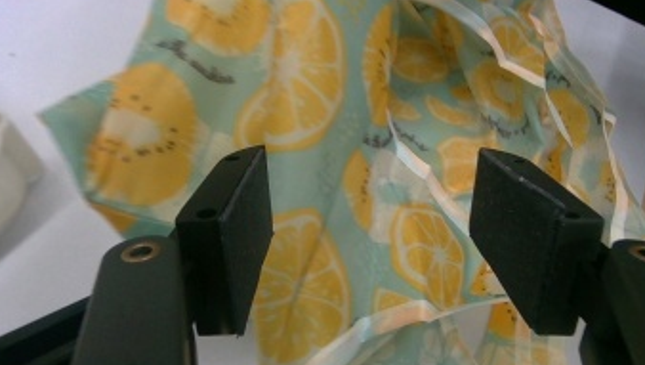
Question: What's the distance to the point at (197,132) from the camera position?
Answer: 14 centimetres

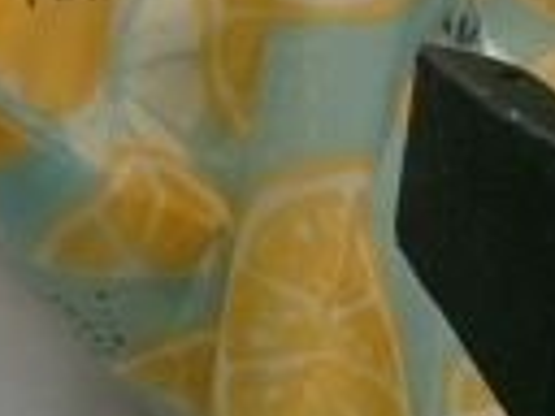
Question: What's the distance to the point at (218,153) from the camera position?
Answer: 15 centimetres

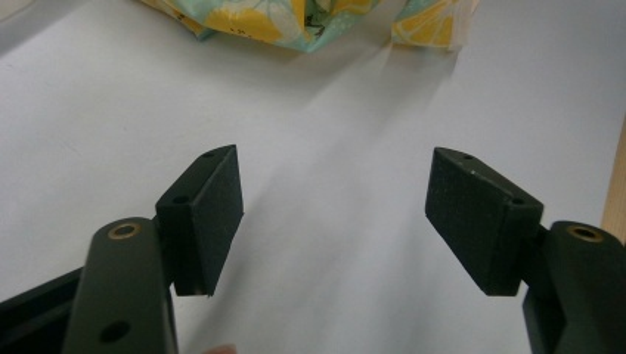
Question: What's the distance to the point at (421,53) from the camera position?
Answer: 18 centimetres

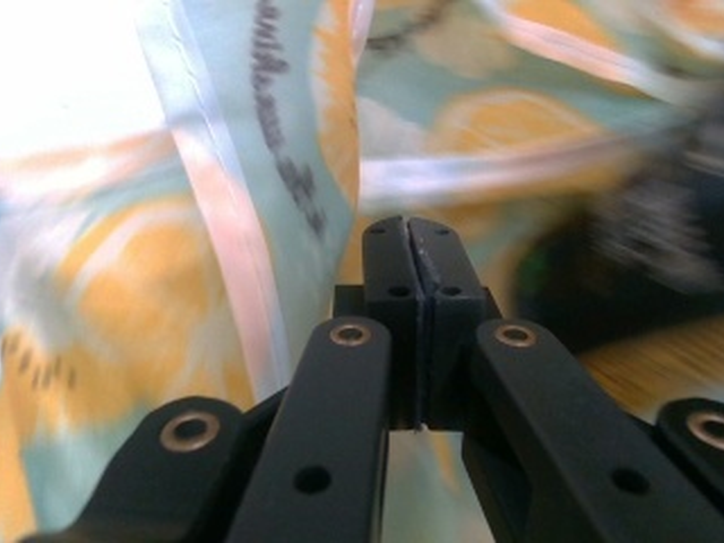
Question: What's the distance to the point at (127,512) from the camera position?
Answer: 5 centimetres

